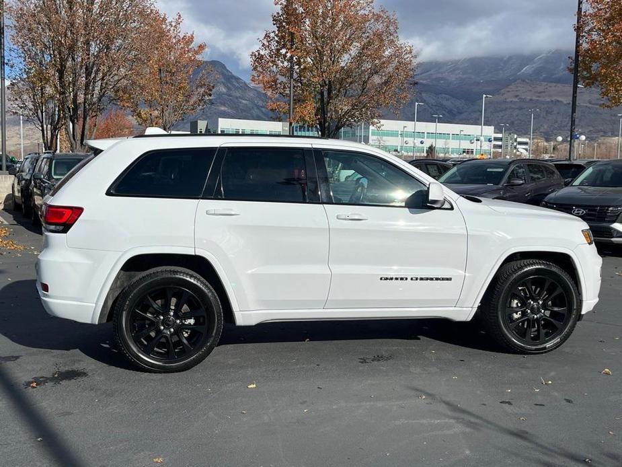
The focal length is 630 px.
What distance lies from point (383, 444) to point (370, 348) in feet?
6.67

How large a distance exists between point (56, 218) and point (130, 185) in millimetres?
601

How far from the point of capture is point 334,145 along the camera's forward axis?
5.36 m

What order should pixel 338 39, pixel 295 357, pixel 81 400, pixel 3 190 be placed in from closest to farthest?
pixel 81 400 < pixel 295 357 < pixel 3 190 < pixel 338 39

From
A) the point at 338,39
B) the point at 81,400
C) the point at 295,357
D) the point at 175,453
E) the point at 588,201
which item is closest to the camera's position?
the point at 175,453

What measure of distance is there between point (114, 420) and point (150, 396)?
1.52 ft

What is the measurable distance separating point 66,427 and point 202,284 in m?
1.42

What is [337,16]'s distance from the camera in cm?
2503

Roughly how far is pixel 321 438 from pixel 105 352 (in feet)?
8.32

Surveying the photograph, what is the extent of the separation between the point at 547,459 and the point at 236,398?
6.96ft

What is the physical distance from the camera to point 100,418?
418 centimetres

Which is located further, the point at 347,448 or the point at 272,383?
the point at 272,383

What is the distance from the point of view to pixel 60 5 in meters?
20.5

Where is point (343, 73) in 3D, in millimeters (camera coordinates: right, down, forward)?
(1334, -6600, 26094)

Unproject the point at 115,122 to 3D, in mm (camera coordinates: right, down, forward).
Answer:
(-20260, -11453, 65375)

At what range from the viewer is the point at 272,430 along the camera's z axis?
4023 mm

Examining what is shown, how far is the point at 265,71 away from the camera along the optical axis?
27.9 meters

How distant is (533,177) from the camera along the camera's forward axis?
47.5ft

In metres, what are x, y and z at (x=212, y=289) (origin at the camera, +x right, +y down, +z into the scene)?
(-0.77, 0.44, 4.98)

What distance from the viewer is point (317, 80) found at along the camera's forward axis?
25.8m

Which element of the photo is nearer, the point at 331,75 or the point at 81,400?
the point at 81,400

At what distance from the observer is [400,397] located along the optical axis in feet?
15.1
